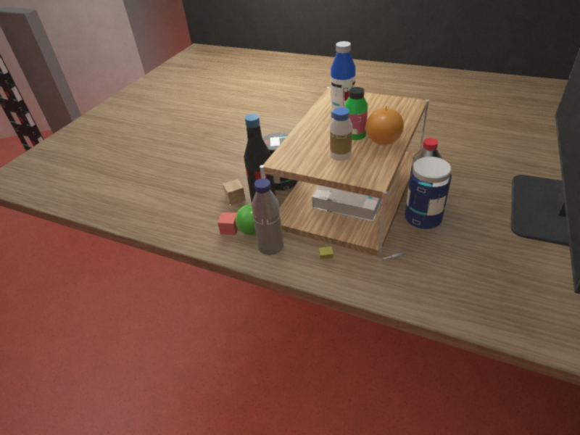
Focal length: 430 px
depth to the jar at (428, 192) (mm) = 867
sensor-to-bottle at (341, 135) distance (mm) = 824
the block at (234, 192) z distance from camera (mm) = 1028
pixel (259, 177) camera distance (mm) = 954
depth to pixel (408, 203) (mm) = 924
